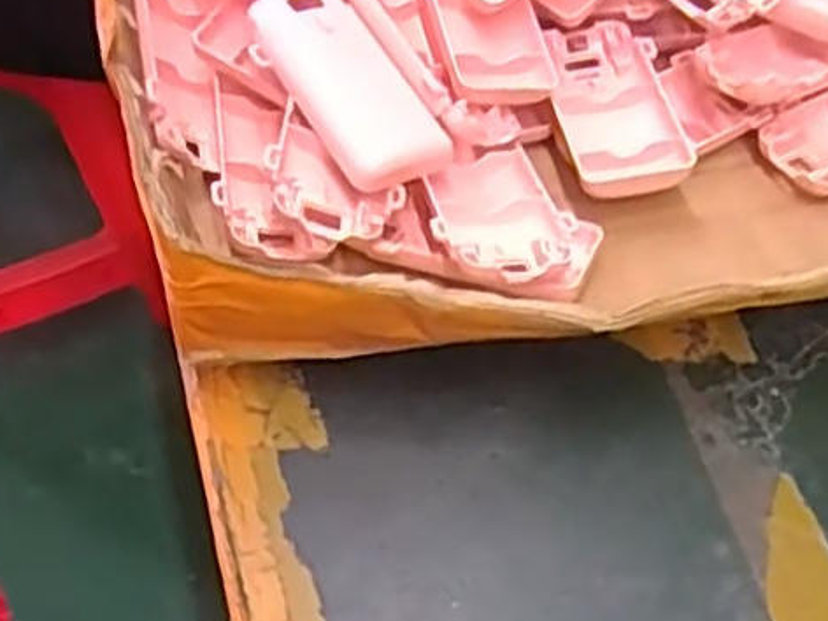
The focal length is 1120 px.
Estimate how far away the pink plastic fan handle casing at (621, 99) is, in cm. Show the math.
Edges: (580, 28), (649, 194)
True size ≈ 7.3 cm
Apparent size = sqrt((649 - 580)^2 + (194 - 28)^2) = 180 px
Distance = focal length * true size / apparent size = 1120 * 7.3 / 180 = 45.4 cm
